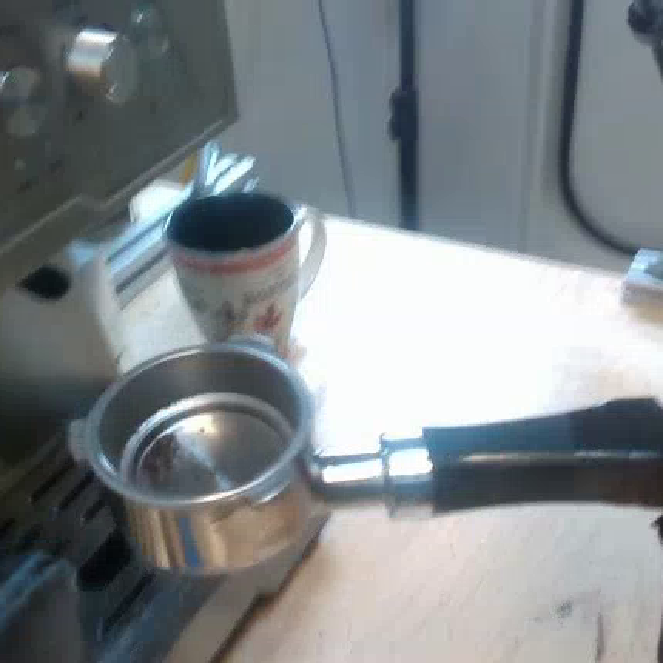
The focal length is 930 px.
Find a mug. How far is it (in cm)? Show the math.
Position in the image: (238, 267)
Edges: (175, 269), (301, 272)
Apparent span = √((301 − 175)² + (272 − 269)²) = 126 px
Actual span ≈ 7.9 cm
Distance = focal length × actual span ÷ apparent span = 930 × 7.9 ÷ 126 = 58.3 cm
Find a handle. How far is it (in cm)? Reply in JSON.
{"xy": [551, 455], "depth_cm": 29.2}
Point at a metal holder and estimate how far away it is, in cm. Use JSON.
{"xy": [201, 463], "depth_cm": 32.6}
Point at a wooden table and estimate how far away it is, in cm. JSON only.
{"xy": [481, 617], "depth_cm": 44.6}
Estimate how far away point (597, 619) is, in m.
0.443
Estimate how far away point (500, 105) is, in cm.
135.5
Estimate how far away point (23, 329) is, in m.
0.448
